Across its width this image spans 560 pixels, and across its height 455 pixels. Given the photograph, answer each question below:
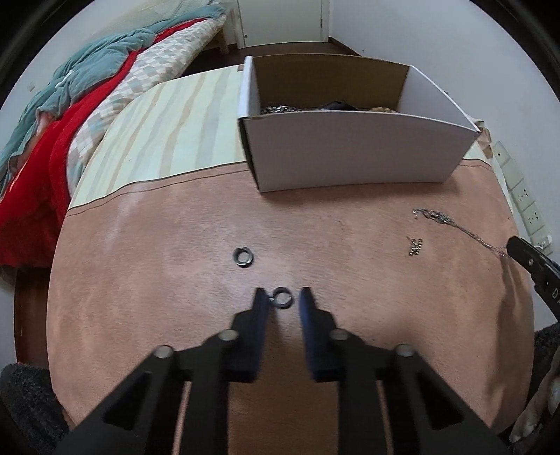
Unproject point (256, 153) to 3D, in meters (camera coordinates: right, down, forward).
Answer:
(-0.016, -0.052, 0.126)

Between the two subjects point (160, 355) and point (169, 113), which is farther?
point (169, 113)

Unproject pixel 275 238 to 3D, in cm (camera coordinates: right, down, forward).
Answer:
(-0.4, 0.0, 15.0)

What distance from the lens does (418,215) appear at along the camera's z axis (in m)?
0.152

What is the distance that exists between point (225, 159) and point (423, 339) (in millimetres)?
220

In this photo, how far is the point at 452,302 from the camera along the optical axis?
0.394 feet

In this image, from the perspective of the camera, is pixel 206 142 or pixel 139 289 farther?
pixel 206 142

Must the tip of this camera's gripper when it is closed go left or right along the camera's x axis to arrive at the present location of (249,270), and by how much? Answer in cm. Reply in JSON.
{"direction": "left", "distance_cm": 2.1}

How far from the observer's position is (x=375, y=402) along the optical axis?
45 mm

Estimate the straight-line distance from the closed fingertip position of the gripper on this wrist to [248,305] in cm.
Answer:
2.3

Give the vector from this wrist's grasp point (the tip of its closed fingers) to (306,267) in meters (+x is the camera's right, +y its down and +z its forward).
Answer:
(0.017, -0.015, 0.010)

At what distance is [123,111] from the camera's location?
0.885 feet

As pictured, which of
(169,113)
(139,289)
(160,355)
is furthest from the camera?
(169,113)

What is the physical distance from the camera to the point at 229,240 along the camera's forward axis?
15.1 centimetres

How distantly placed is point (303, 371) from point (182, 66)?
77.0 cm

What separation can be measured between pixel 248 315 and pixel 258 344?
0.066 feet

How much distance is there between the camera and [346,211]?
6.14 inches

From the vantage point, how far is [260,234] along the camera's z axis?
0.498 ft

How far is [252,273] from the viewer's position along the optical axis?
14.1 cm

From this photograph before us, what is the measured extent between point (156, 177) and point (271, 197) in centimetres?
12.3

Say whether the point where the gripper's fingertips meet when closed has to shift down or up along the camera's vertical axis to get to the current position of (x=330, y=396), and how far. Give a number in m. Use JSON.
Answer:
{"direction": "down", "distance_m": 0.064}

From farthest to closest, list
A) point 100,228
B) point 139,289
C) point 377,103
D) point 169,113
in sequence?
point 169,113 → point 377,103 → point 100,228 → point 139,289

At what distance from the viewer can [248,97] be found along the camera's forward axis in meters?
0.112

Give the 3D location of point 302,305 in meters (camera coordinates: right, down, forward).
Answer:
(0.011, 0.037, 0.113)

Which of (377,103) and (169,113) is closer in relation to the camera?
(377,103)

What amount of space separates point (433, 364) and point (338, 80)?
0.893ft

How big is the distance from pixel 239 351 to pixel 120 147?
30.6 centimetres
